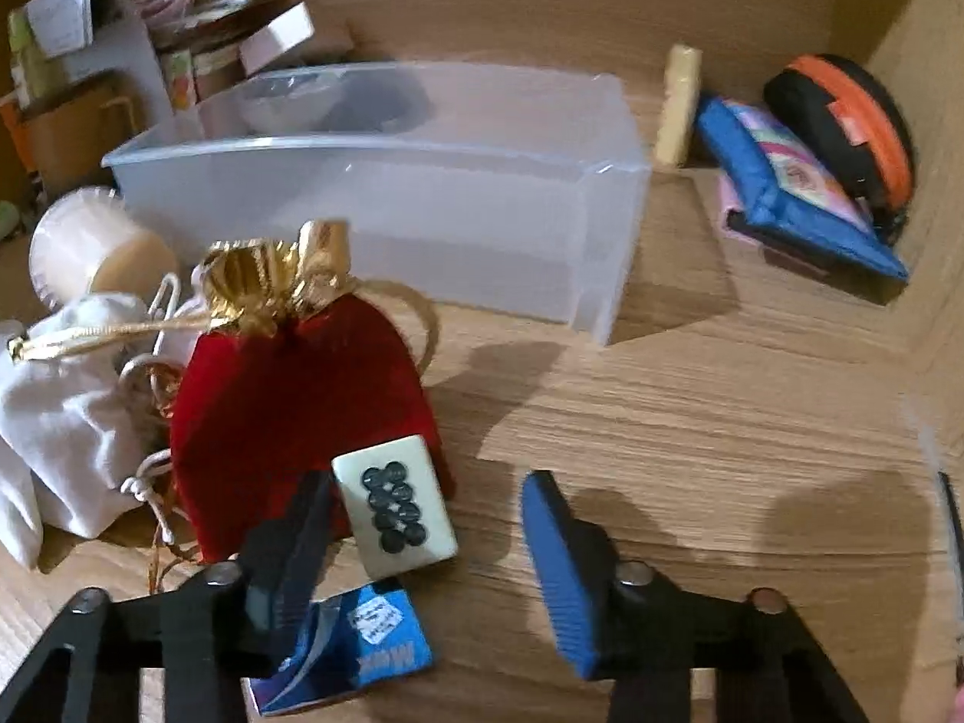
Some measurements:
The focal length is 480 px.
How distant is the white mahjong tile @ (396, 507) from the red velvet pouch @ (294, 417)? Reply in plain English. The segment joining the red velvet pouch @ (294, 417) and the white mahjong tile has a length of 36 mm.
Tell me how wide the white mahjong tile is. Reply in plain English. The real-world width of the white mahjong tile is close to 24 mm.
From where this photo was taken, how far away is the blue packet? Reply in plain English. The picture puts the blue packet at a depth of 101 mm.
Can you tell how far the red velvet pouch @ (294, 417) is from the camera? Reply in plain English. The red velvet pouch @ (294, 417) lies at roughly 123 mm from the camera.
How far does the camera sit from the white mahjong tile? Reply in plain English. The white mahjong tile is at a depth of 116 mm.
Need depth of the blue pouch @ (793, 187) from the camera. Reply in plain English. The range from the camera to the blue pouch @ (793, 187) is 184 mm.
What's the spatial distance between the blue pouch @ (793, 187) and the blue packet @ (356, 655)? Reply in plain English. The direct distance between the blue pouch @ (793, 187) and the blue packet works out to 285 mm.
